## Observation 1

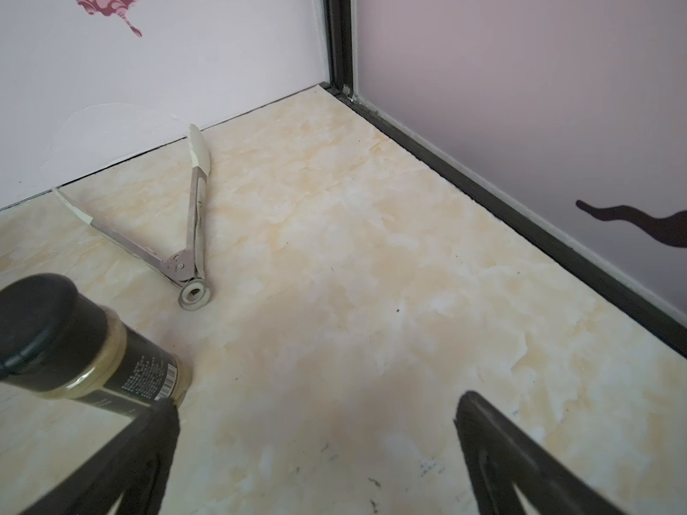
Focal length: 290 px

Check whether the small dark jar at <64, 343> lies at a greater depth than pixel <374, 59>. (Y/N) N.
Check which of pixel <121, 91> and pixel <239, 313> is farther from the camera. pixel <121, 91>
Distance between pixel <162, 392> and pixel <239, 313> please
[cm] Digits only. 6.9
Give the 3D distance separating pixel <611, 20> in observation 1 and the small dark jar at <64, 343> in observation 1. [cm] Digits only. 33.7
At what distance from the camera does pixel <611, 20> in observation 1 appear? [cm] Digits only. 19.2
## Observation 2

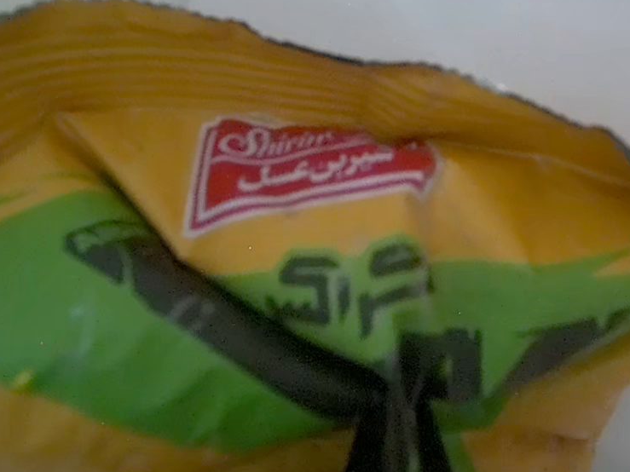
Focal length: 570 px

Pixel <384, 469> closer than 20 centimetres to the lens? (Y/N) Y.
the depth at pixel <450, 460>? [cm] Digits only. 8.2
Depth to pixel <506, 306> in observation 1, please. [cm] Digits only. 20.9
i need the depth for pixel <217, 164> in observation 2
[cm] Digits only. 8.3
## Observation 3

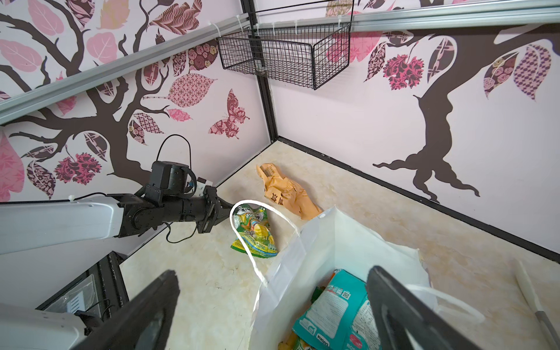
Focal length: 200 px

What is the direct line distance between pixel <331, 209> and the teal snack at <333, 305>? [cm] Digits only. 17.0
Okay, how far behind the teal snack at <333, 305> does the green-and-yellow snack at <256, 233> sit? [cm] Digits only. 16.9
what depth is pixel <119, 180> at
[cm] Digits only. 58.4
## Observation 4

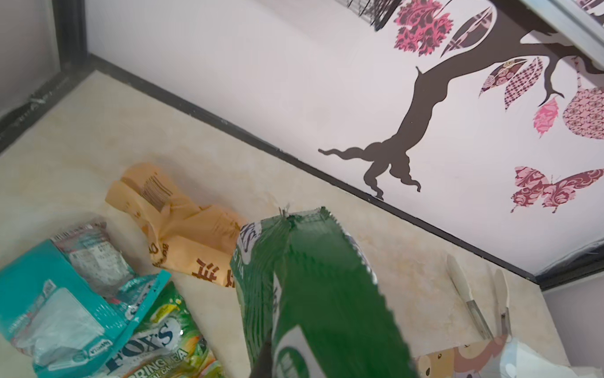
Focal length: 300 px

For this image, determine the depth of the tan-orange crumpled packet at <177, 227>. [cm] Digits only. 36.8
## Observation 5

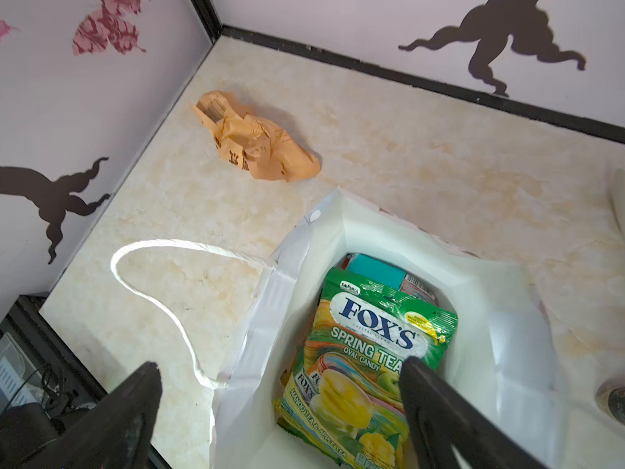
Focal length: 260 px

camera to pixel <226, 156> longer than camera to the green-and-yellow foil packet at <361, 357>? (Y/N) Y.
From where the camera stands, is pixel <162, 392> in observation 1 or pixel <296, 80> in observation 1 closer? pixel <162, 392> in observation 1
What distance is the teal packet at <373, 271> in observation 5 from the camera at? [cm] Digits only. 33.8
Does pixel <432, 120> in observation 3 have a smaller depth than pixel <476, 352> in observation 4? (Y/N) N.
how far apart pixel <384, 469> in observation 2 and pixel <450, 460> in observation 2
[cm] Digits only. 0.9
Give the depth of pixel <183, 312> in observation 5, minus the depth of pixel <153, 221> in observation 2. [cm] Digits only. 35.5
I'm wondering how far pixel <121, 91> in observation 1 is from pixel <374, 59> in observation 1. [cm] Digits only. 34.8
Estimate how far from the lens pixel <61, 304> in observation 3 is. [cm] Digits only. 53.3
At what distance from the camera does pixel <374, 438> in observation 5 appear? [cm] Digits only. 24.3
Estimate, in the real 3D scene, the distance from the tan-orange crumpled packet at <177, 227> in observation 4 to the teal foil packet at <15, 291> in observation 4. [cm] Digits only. 14.9
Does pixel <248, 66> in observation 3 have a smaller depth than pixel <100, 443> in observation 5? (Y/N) N.
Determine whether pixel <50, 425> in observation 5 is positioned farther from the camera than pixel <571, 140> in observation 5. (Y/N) N.
